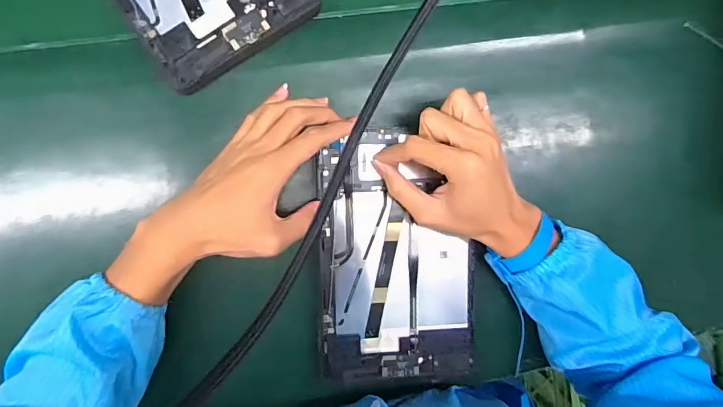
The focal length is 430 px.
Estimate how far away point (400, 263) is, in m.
0.403
